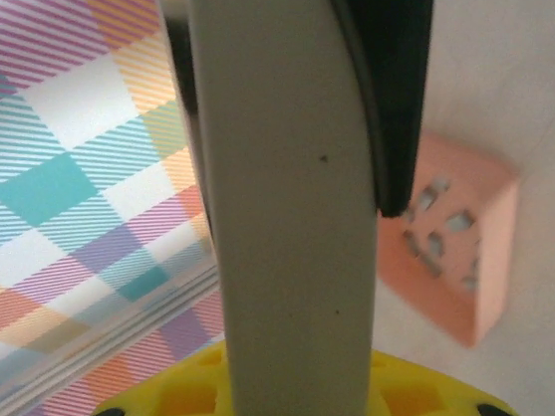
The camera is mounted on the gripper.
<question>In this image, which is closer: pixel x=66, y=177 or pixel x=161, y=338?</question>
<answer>Pixel x=66, y=177</answer>
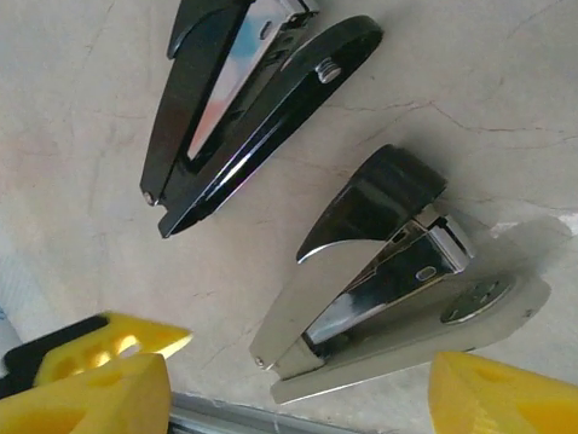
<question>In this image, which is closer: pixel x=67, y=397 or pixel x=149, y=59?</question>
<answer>Pixel x=67, y=397</answer>
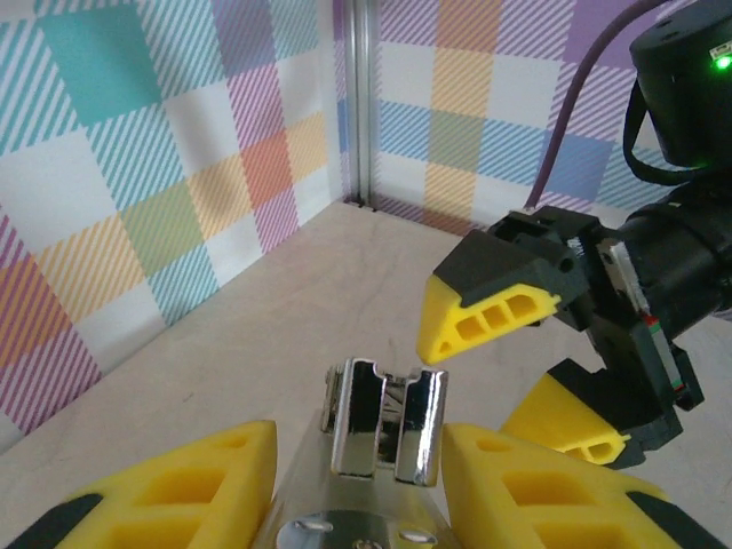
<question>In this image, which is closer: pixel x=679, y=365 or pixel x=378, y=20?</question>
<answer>Pixel x=679, y=365</answer>
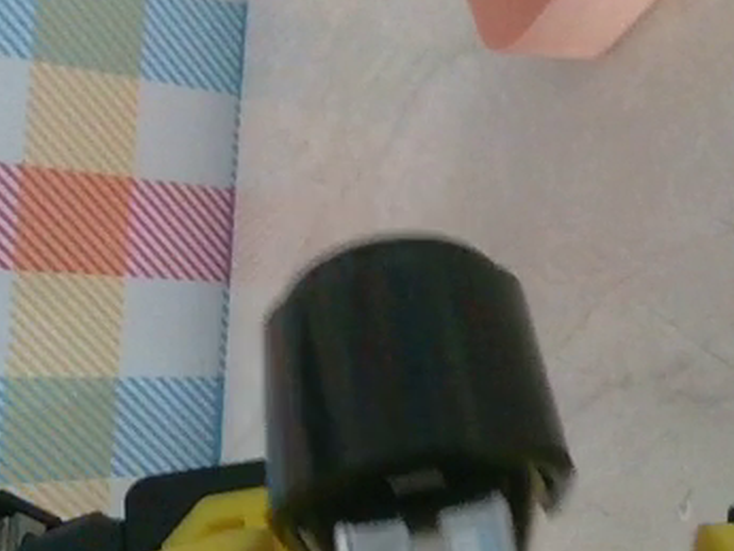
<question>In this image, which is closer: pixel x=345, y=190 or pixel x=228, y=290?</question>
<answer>Pixel x=345, y=190</answer>
